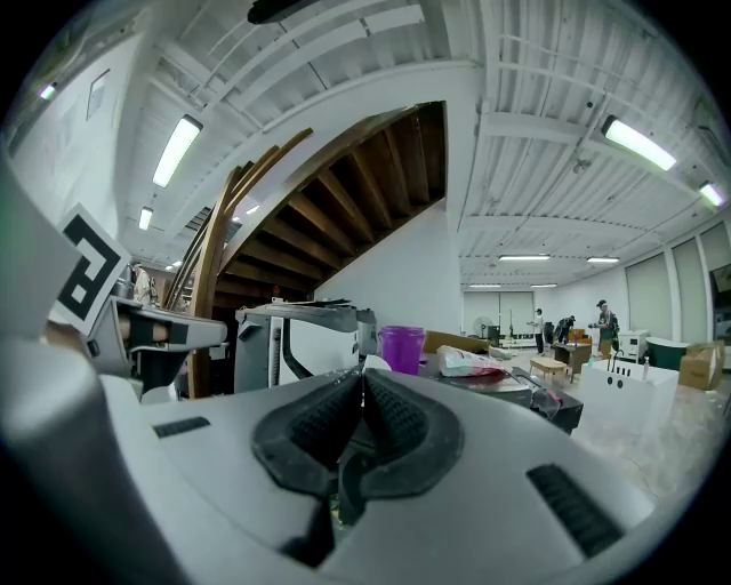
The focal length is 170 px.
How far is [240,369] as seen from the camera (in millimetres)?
783

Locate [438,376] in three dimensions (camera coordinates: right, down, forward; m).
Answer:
(0.255, 0.313, 0.535)

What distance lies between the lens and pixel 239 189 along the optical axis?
122.7 centimetres

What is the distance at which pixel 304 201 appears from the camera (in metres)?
1.205

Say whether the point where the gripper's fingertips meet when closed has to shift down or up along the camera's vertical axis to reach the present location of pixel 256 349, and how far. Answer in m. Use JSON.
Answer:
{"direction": "down", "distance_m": 0.266}

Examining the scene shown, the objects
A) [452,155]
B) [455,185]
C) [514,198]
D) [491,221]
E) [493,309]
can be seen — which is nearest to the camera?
[452,155]

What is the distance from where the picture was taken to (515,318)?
408.0 centimetres

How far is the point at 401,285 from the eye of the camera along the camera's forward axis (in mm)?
1996

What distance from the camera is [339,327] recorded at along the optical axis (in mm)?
827

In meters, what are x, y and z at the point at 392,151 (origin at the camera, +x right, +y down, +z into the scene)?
(0.208, -1.029, 1.104)

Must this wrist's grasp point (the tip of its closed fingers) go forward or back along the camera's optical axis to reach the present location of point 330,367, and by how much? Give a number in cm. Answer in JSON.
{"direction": "forward", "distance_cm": 64.7}

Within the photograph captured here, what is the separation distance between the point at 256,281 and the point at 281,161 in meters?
1.236

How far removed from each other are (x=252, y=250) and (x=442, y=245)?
197.6 centimetres

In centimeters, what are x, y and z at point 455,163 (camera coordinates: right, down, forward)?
(80.3, -109.4, 124.0)

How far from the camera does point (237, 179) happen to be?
126.1 cm

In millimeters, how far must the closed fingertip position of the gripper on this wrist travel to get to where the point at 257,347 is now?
893

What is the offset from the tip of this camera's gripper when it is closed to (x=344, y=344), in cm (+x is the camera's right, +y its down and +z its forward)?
(-9.5, 23.3, 71.9)

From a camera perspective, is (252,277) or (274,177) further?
(252,277)

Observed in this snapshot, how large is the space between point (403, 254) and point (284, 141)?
1.651 m

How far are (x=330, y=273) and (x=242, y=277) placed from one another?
1064 millimetres

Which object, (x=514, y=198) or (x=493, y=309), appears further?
(x=493, y=309)

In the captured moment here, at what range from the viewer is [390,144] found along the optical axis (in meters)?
1.038

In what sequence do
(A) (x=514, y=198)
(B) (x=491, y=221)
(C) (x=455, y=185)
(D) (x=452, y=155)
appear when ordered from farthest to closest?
(B) (x=491, y=221) → (A) (x=514, y=198) → (C) (x=455, y=185) → (D) (x=452, y=155)

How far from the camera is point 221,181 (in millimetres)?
1351

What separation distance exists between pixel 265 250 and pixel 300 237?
0.344 m

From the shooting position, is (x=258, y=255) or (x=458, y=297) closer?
(x=258, y=255)

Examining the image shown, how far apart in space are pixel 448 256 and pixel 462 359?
5.351 feet
